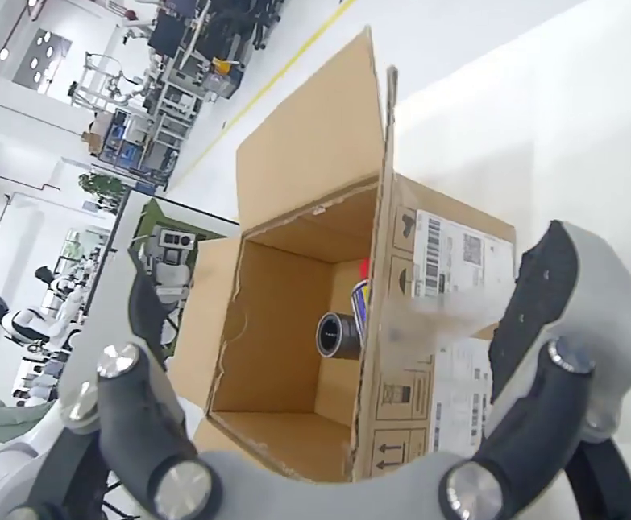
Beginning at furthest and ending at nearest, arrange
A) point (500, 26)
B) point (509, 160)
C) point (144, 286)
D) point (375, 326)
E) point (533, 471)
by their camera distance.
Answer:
point (500, 26)
point (509, 160)
point (375, 326)
point (144, 286)
point (533, 471)

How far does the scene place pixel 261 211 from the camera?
1.529ft

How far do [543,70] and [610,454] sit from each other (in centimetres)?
39.9

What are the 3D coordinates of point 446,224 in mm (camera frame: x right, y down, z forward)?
(101, -28, 300)

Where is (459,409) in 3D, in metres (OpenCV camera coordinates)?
(0.106, 0.112, 0.289)

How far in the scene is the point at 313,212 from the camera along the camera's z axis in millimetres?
381

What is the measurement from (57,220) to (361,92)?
6.657 meters

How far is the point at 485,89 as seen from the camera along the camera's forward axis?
0.418 m

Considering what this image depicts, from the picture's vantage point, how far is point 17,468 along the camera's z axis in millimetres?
557

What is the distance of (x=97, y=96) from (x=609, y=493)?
6.495 m

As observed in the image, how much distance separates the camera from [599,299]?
0.250 ft

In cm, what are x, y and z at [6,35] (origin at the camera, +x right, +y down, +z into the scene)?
(-442.2, -316.3, 522.0)

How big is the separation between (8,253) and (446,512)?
6921 mm

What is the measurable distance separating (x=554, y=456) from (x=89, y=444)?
8.5 centimetres

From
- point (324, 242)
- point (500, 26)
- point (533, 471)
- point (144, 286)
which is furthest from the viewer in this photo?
point (500, 26)

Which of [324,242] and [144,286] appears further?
[324,242]

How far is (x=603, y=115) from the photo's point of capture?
292 mm

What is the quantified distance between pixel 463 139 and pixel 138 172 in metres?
5.626

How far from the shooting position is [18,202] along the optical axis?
557.8 centimetres

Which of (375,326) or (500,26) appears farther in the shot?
(500,26)

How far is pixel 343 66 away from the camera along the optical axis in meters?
0.310

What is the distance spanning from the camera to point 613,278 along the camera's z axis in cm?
7.8

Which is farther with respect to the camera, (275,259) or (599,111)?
(275,259)
